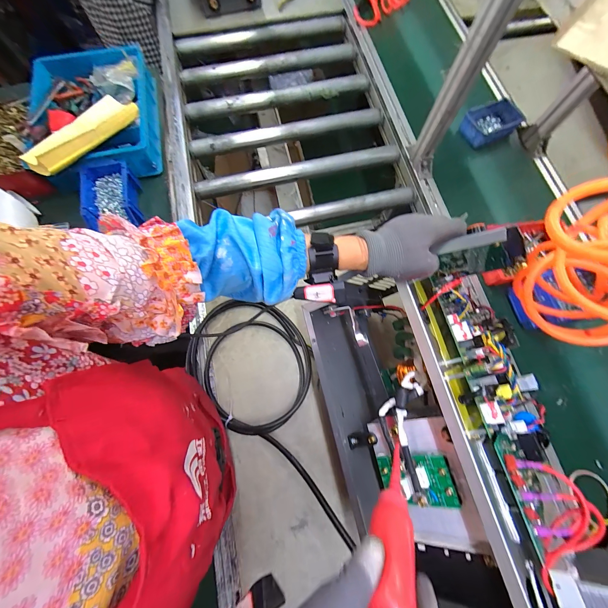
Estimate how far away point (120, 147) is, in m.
0.637
